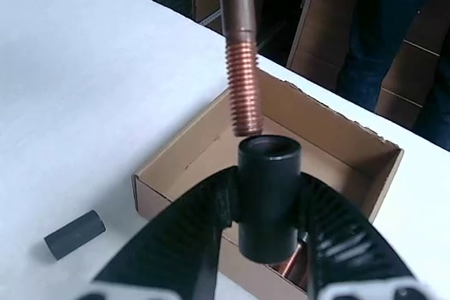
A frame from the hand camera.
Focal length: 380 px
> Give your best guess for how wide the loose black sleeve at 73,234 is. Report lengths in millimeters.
About 17 mm.
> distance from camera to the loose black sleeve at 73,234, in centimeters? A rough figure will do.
Around 26 cm.
